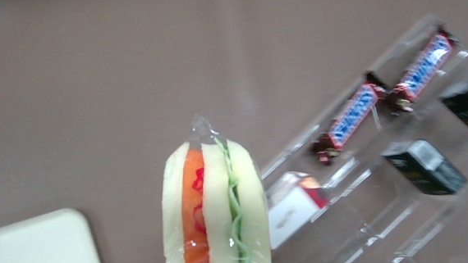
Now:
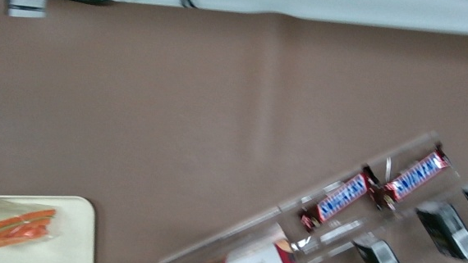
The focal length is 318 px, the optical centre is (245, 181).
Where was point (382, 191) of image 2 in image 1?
[393, 95]
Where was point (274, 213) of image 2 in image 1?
[285, 157]
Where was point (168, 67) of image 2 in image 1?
[114, 35]
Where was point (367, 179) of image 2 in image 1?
[373, 87]
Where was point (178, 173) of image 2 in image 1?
[165, 149]
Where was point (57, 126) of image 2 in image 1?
[12, 141]
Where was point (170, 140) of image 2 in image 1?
[144, 116]
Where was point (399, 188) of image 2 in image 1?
[411, 85]
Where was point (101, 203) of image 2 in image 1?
[91, 208]
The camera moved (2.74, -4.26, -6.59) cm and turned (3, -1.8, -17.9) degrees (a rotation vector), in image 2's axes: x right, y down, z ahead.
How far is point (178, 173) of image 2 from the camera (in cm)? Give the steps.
Match in image 1: (165, 149)
Lens distortion: small
Corrected for the turn = (165, 149) rotated by (-3, 1.8, 17.9) degrees = (187, 144)
Shift in y = 144 - 173 = -29 px
Pixels from centre = 144 - 181 = -37 px
Depth = (focal length * move down - pixels from centre * move ahead) / shift = (318 * (-4.26) - (-37) * (-6.59)) / (-29) = (-1354.68 - 243.83) / (-29) = -1598.51 / (-29) = 55.1 cm
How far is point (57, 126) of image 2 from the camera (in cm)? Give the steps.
Match in image 1: (12, 141)
Lens distortion: small
Corrected for the turn = (12, 141) rotated by (-3, 1.8, 17.9) degrees = (49, 92)
Shift in y = 92 - 126 = -34 px
Pixels from centre = 92 - 181 = -89 px
Depth = (focal length * move down - pixels from centre * move ahead) / shift = (318 * (-4.26) - (-89) * (-6.59)) / (-34) = (-1354.68 - 586.51) / (-34) = -1941.19 / (-34) = 57.1 cm
